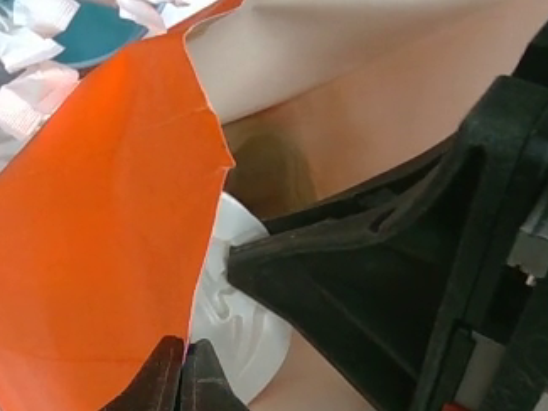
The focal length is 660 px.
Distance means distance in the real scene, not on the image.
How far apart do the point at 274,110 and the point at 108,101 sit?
0.784 ft

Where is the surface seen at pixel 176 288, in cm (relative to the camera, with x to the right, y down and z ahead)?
(-2.3, 2.0, 15.2)

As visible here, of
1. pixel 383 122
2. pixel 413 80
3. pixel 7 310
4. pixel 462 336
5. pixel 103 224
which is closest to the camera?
pixel 462 336

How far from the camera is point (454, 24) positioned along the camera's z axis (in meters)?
0.29

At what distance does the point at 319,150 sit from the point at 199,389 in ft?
0.97

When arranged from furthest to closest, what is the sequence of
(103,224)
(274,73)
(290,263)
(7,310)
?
(274,73), (7,310), (290,263), (103,224)

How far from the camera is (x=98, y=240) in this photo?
175 mm

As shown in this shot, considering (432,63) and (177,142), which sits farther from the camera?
(432,63)

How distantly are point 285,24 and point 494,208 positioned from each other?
0.482 feet

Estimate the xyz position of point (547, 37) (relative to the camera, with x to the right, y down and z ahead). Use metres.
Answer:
(0.058, -0.036, 0.151)

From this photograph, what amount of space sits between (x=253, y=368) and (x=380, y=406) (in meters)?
0.06

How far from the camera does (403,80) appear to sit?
32.6cm

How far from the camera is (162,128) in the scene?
0.16m

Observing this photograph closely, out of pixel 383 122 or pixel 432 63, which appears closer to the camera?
pixel 432 63

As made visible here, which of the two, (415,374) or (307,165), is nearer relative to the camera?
(415,374)

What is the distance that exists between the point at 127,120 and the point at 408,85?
190 mm

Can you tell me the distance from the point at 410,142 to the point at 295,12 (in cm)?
11.4

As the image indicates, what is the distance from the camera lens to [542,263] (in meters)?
0.12

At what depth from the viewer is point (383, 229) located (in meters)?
0.16

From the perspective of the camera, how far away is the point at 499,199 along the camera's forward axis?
0.13 metres

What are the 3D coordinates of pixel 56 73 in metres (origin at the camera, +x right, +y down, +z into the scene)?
(-0.058, -0.035, 0.176)

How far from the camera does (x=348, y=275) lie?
18.6 centimetres

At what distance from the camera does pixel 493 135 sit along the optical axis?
0.404ft
